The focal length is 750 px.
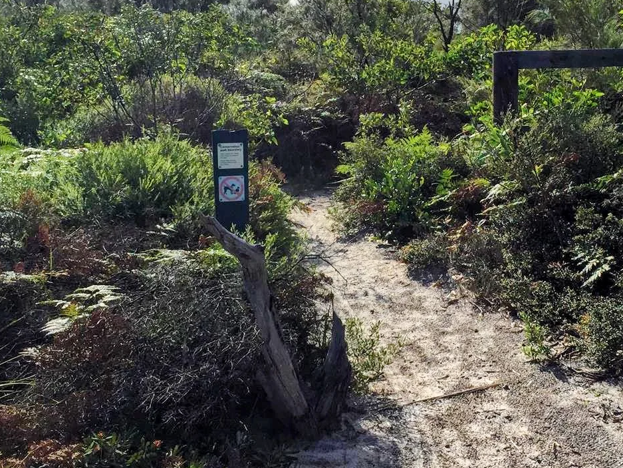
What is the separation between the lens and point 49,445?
356 centimetres

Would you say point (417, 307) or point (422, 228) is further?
point (422, 228)

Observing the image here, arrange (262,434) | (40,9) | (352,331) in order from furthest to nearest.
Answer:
(40,9)
(352,331)
(262,434)

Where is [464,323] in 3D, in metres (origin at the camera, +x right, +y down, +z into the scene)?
(1.25, 0.73, 6.01)

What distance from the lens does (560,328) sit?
5.37 meters

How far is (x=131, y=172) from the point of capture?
6544 millimetres

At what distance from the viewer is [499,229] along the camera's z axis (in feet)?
22.3

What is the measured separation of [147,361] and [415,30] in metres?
13.5

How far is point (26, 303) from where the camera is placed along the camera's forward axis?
4746 millimetres

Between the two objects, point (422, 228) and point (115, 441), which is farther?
point (422, 228)

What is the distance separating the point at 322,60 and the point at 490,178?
29.2ft

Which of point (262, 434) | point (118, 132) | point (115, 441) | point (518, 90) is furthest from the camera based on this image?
point (118, 132)

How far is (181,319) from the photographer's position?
4.23 m

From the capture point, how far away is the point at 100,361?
406 centimetres

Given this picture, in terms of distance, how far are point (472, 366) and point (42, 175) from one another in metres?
4.00

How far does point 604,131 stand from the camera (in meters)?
6.55

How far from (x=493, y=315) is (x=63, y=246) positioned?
3305mm

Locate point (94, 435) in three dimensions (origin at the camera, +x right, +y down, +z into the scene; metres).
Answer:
(-0.99, 0.93, 3.64)

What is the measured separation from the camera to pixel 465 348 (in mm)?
5557

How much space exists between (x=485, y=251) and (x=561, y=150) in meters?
1.17

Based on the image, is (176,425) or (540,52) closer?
(176,425)

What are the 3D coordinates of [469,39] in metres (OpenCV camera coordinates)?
(2.67, -3.28, 12.30)

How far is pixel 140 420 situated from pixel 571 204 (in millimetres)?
4069
